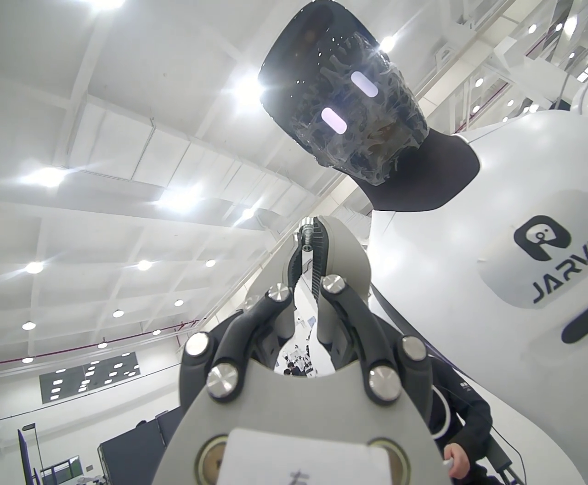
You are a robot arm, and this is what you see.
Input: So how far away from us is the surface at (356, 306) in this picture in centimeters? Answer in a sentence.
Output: The surface at (356, 306) sits 8 cm from the camera.
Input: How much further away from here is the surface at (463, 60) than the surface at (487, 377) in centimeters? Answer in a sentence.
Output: The depth of the surface at (463, 60) minus the depth of the surface at (487, 377) comes out to 392 cm.
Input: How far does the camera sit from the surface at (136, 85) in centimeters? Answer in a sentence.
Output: In camera coordinates, the surface at (136, 85) has a depth of 293 cm.
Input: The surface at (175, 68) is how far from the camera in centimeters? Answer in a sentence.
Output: The distance from the camera to the surface at (175, 68) is 296 cm.
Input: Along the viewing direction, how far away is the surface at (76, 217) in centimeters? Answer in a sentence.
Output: In camera coordinates, the surface at (76, 217) has a depth of 363 cm.
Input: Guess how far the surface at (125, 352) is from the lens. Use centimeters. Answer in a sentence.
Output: In this image, the depth of the surface at (125, 352) is roughly 628 cm.
